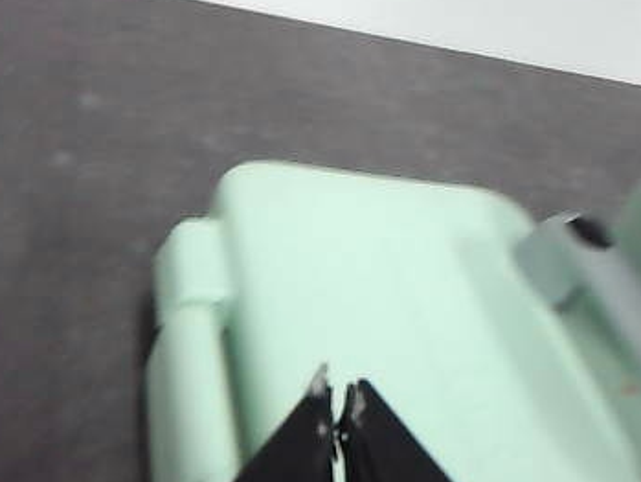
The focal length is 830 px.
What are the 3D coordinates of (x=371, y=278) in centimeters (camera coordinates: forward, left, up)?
(34.6, -2.1, -1.6)

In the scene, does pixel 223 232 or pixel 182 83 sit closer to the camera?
pixel 223 232

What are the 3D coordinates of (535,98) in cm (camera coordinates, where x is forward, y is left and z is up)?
(78.0, -20.3, 13.5)

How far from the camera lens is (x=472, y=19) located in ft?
2.57

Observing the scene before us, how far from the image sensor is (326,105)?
64.3 cm

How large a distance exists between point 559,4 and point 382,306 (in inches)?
22.20

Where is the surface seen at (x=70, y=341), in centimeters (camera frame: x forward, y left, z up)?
(38.8, 11.4, -4.6)

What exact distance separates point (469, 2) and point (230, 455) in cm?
60.0

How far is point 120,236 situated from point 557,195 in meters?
0.35

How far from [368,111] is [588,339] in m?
0.35

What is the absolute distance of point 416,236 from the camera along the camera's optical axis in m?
0.38

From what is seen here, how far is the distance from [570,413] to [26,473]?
21.0 centimetres

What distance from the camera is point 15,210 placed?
1.456 feet

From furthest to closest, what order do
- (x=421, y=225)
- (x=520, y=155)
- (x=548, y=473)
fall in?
(x=520, y=155) > (x=421, y=225) > (x=548, y=473)

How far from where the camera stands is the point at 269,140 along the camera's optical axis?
1.890 ft

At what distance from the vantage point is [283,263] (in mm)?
338

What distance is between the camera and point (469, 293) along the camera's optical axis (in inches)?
14.08

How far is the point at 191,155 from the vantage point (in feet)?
1.75

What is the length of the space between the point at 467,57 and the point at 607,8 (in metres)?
0.15

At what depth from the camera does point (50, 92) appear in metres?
0.54

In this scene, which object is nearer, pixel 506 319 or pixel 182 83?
pixel 506 319

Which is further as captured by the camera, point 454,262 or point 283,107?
point 283,107

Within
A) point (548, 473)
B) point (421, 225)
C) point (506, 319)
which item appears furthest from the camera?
point (421, 225)
